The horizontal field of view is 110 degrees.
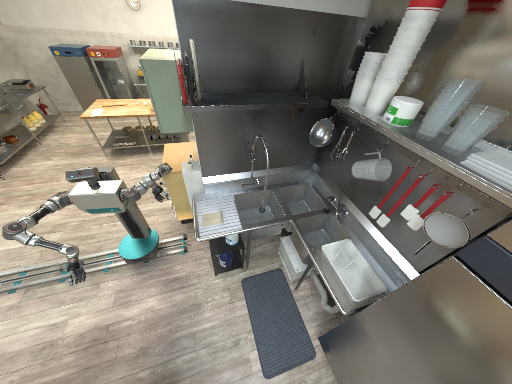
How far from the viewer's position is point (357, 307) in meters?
1.245

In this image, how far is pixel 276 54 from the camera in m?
1.331

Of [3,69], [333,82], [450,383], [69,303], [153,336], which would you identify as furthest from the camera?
[3,69]

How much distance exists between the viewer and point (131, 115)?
344.0 cm

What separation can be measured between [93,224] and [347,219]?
3.397 metres

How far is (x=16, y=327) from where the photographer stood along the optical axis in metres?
1.744

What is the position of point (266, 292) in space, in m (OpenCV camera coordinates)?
(0.124, 1.184, 2.124)

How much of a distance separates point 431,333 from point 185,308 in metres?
2.035

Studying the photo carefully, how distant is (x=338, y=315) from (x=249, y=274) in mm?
1088

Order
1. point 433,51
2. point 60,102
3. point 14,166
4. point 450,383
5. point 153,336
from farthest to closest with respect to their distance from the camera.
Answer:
point 60,102
point 14,166
point 153,336
point 433,51
point 450,383

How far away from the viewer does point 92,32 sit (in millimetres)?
4560

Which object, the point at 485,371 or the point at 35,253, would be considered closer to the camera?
the point at 485,371

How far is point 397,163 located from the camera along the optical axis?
4.228 feet

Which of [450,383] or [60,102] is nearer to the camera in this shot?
[450,383]

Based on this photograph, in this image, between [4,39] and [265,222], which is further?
[4,39]

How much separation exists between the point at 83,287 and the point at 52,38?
622.2 centimetres

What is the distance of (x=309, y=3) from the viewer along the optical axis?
119.5 centimetres

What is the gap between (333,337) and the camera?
146.4 cm

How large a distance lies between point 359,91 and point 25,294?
373.4 cm

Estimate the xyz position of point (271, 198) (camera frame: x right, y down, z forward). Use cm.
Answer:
(18.7, 7.8, 217.2)

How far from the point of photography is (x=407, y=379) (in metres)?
0.888

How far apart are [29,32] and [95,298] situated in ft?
21.488

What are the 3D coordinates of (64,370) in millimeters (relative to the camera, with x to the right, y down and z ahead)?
(-1657, 1544, 1560)
